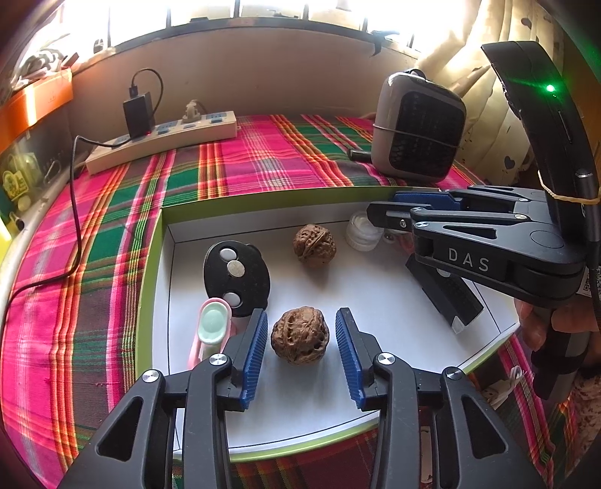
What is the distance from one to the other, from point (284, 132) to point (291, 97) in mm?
164

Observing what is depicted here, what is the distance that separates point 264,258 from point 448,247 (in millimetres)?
115

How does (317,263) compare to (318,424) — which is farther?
(317,263)

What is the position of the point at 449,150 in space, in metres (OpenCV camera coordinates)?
(0.181, -0.128, 0.218)

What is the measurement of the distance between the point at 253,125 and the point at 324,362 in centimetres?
36.9

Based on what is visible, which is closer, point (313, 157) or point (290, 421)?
point (290, 421)

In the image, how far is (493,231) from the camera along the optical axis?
7.0 centimetres

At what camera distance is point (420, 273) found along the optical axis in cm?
14.4

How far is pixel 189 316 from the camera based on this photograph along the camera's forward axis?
124 mm

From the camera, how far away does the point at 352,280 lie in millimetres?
153

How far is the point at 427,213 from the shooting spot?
0.343 ft

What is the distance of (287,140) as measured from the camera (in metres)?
0.305

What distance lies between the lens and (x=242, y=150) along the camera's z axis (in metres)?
0.267

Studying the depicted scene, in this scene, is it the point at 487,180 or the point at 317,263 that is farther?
the point at 487,180

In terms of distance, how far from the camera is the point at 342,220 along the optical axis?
0.188 m

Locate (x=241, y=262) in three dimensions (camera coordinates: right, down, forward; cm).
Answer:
(-3.3, 0.4, 12.9)
